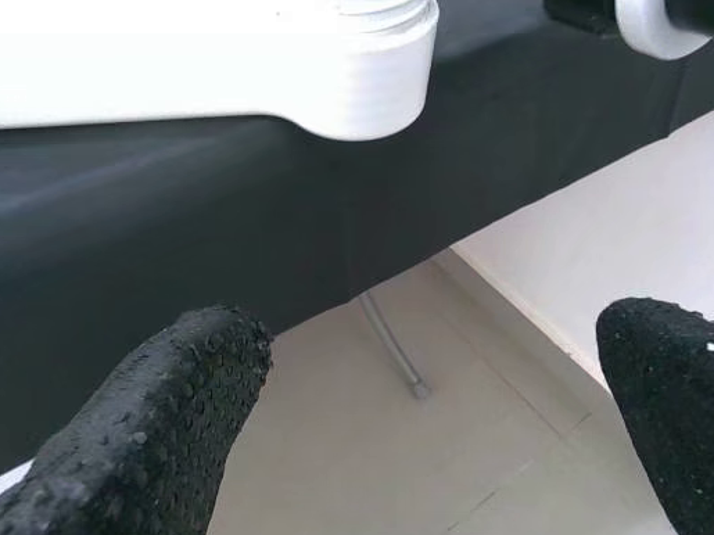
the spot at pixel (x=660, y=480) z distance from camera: 3 in
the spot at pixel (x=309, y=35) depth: 9 in
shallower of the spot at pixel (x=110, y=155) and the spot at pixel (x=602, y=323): the spot at pixel (x=602, y=323)
